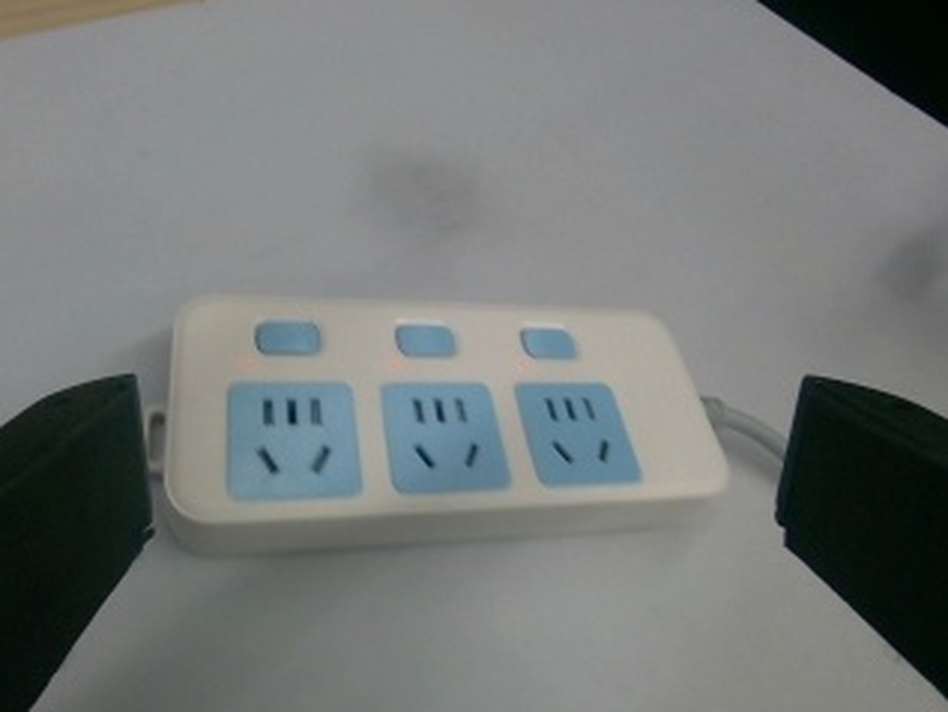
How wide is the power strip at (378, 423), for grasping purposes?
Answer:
7.3 cm
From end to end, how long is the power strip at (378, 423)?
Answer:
16.5 cm
